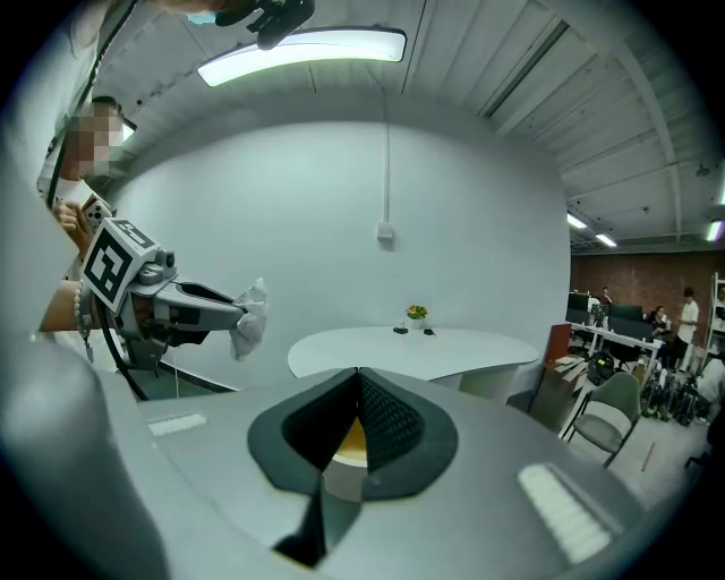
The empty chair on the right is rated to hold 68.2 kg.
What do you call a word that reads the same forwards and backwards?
A palindrome
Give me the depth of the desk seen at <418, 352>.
677 mm
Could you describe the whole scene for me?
Black gripper jaws are in the foreground over a grey surface, and a person on the left is next to a second gripper with a black-and-white marker cube that holds something white and crumpled. A white curved table with a small flowering plant stands by a pale wall. On the right, an office area has desks, monitors, a chair and several people in front of a brick-coloured wall.
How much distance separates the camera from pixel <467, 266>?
1010 mm
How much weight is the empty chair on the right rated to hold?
The chair is rated to hold 68.2 kg.
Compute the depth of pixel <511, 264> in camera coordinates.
1006 mm
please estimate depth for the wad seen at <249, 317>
184 mm
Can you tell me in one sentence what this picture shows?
It is a fisheye view past a pair of black gripper jaws, with another gripper on the left holding a crumpled white wad in a workspace with a white curved table.
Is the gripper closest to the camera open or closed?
Closed, or nearly so
